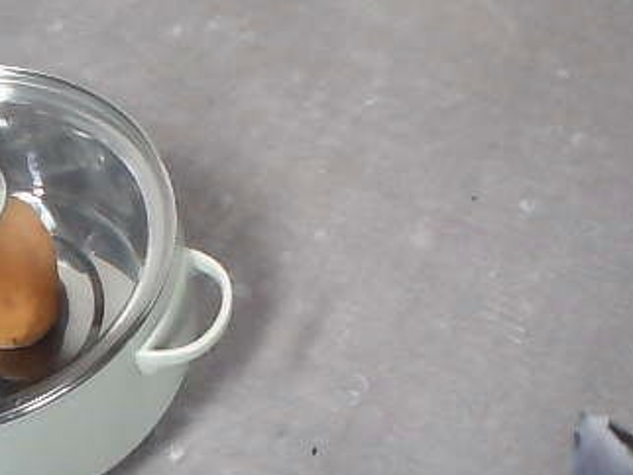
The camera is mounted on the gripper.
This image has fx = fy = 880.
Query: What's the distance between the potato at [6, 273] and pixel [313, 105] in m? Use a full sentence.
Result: The vector from the potato at [6, 273] to pixel [313, 105] has a length of 0.313 m.
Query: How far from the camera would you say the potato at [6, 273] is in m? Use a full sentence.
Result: Seen from the camera, the potato at [6, 273] lies at a depth of 0.491 m.
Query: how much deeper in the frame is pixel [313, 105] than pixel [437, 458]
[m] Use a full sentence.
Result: From the camera, pixel [313, 105] is more distant than pixel [437, 458] by 0.165 m.
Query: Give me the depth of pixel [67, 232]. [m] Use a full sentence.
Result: Seen from the camera, pixel [67, 232] lies at a depth of 0.564 m.
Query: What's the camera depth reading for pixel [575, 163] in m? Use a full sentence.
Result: The distance from the camera to pixel [575, 163] is 0.696 m.
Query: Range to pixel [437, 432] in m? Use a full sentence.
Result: Pixel [437, 432] lies at roughly 0.564 m from the camera.
